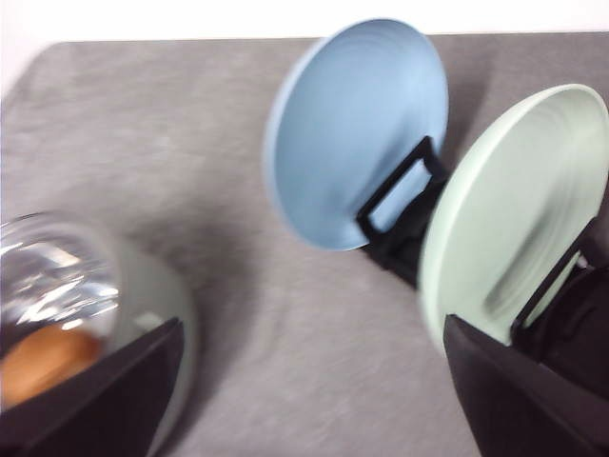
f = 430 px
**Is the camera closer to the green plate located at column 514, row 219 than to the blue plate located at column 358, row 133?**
yes

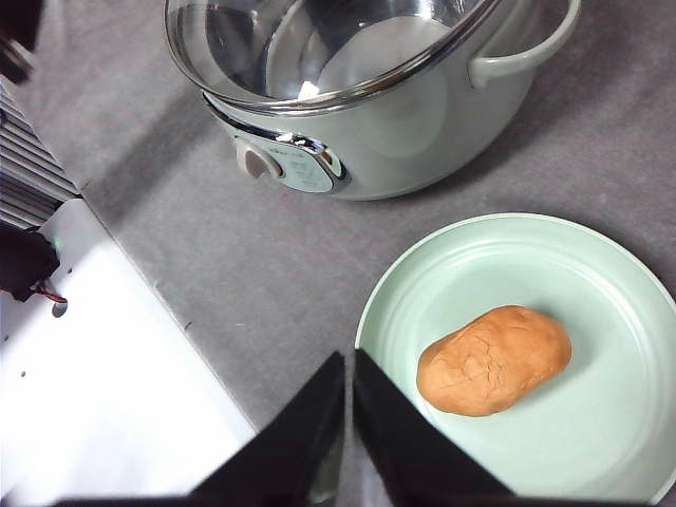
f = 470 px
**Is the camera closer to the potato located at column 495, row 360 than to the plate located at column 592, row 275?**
yes

